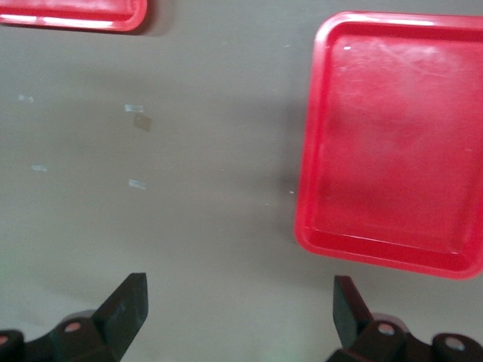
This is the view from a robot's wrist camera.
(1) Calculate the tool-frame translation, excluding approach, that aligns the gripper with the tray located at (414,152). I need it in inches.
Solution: 8.5 in right and 1.9 in up
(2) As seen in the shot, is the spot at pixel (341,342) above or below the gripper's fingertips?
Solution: below
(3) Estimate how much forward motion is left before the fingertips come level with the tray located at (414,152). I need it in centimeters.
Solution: approximately 26.7 cm
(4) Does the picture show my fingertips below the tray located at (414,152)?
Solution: yes
